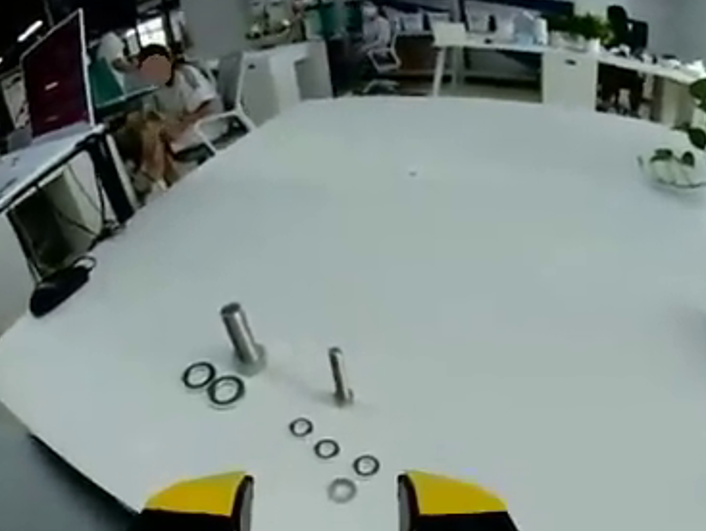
Work out how far the surface at x=39, y=506 is from the camera's viewpoint. No need to be exact. From the lens, the surface at x=39, y=506 is about 0.23 metres away.
How far into the scene is the surface at x=630, y=485, counting from the camera? No need to be exact. The camera's distance to the surface at x=630, y=485 comes out to 0.21 metres.
The thin stud at x=339, y=376 is how far from the surface at x=385, y=520? No need to be exact. The actual distance between the surface at x=385, y=520 and the thin stud at x=339, y=376 is close to 0.11 metres.
What depth would a depth sensor at the camera report for the white table at x=528, y=279? No need to be exact. In camera coordinates, the white table at x=528, y=279 has a depth of 0.42 metres.
I wonder if the thicker post is further away from the camera than the surface at x=285, y=439. (yes/no) yes
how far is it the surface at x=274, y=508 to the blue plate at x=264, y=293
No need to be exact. No blue plate in view, so I can't say.
